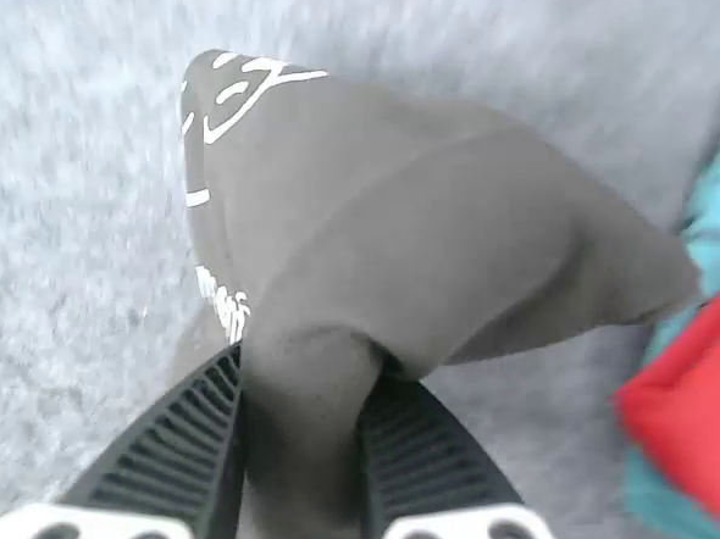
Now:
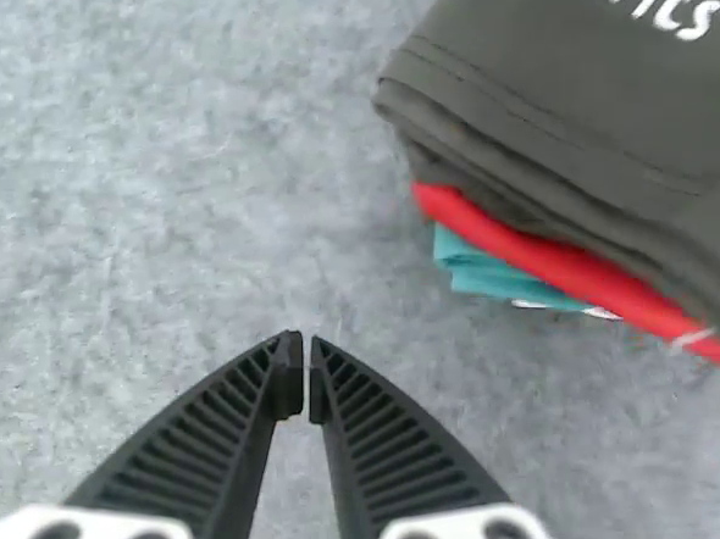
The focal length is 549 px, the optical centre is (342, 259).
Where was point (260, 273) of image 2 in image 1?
hidden
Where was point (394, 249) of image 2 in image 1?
[566, 434]
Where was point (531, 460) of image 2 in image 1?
out of view
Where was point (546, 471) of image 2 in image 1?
out of view
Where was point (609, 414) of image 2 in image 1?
out of view
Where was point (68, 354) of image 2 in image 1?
hidden
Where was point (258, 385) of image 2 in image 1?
on the gripper
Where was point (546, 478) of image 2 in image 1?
out of view
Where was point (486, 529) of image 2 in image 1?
on the gripper
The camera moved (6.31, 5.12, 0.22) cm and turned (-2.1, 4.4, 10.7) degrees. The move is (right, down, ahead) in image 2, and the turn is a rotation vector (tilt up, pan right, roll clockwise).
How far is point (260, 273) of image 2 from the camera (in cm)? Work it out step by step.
Match in image 1: hidden, so can't triangulate
Depth by eye ≈ 23.6 cm
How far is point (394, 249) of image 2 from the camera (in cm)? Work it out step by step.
Match in image 1: (566, 434)
Lens distortion: small
Without the rotation = (566, 434) rotated by (2.1, -4.4, -10.7) degrees = (542, 369)
Parallax in x = 542 - 394 = 148 px
Pixels from centre = 542 - 342 = 200 px
Depth = (focal length * move right - pixels from centre * move ahead) / parallax = (549 * 6.31 - 200 * 0.22) / 148 = (3464.19 - 44) / 148 = 3420.19 / 148 = 23.1 cm
